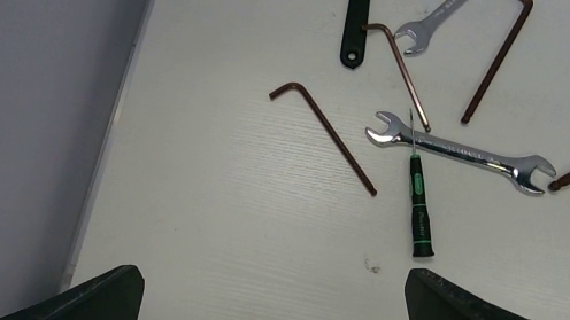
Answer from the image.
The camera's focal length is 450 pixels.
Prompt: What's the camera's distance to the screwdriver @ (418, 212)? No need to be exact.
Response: Seen from the camera, the screwdriver @ (418, 212) lies at a depth of 16 in.

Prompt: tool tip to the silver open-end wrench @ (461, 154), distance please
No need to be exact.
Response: The separation between the fingertips and the silver open-end wrench @ (461, 154) measures 13 in.

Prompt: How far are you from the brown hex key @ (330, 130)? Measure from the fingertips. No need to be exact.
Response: From the fingertips, the distance to the brown hex key @ (330, 130) comes to 12 in.

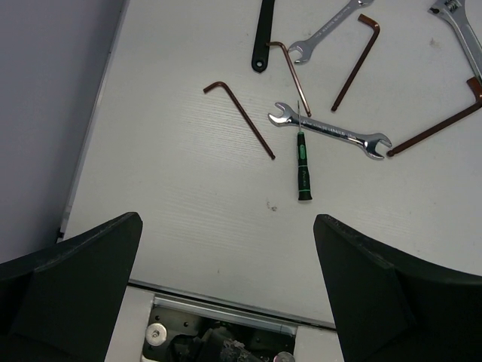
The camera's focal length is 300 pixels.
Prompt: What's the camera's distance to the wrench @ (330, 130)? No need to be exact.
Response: Seen from the camera, the wrench @ (330, 130) lies at a depth of 17 in.

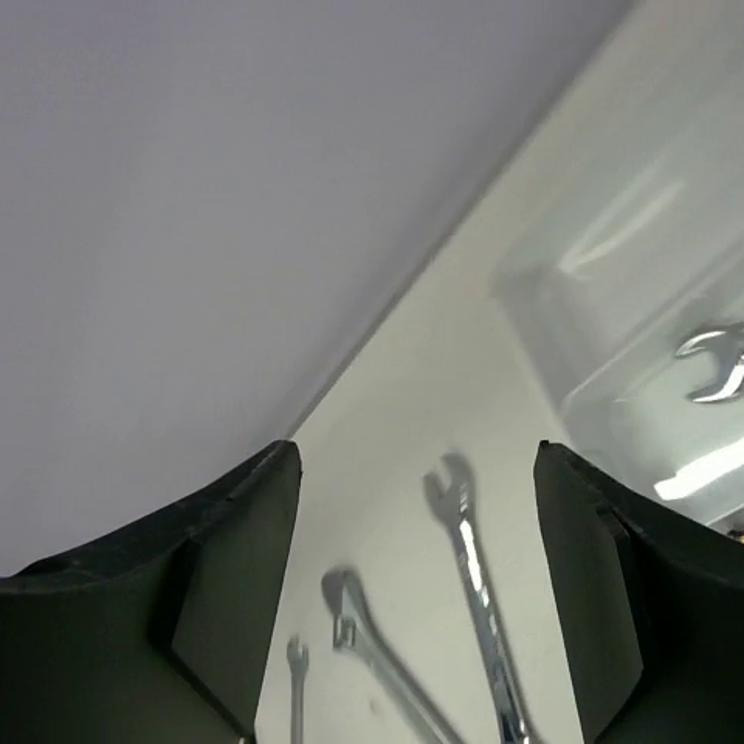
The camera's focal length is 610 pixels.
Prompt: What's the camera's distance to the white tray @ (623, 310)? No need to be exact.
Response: Seen from the camera, the white tray @ (623, 310) lies at a depth of 13 in.

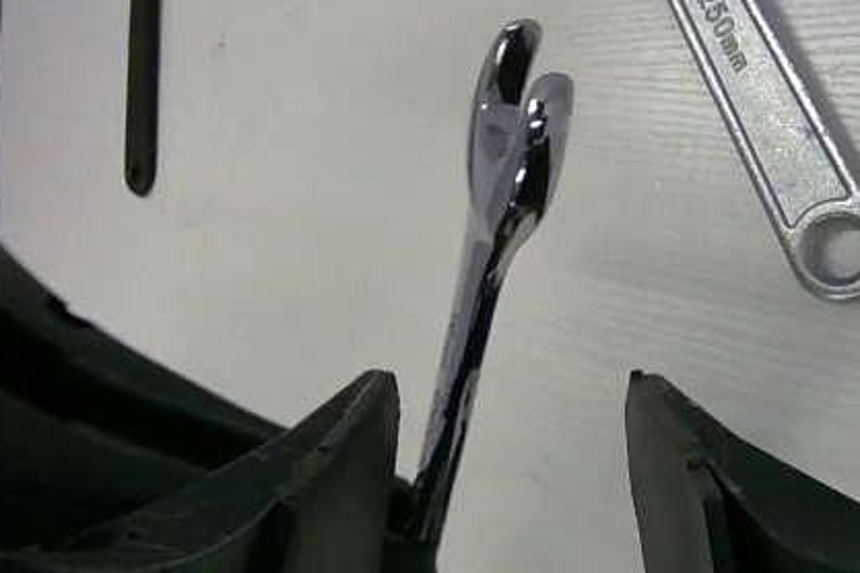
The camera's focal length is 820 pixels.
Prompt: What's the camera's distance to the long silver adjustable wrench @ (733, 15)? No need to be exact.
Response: Seen from the camera, the long silver adjustable wrench @ (733, 15) lies at a depth of 9 in.

